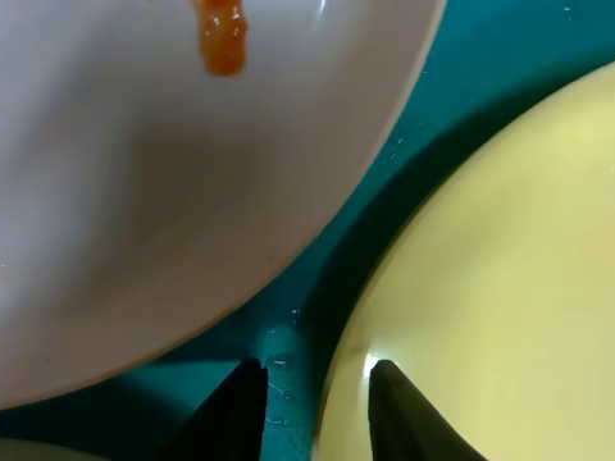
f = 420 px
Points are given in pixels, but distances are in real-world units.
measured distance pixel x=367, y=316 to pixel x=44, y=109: 0.079 metres
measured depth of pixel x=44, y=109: 0.080 metres
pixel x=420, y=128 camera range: 0.095 metres
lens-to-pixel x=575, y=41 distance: 0.097 metres
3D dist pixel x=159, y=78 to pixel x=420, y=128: 0.057 metres
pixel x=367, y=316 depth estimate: 0.097 metres
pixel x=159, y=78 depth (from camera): 0.080 metres
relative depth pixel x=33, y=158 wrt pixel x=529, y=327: -0.024 metres
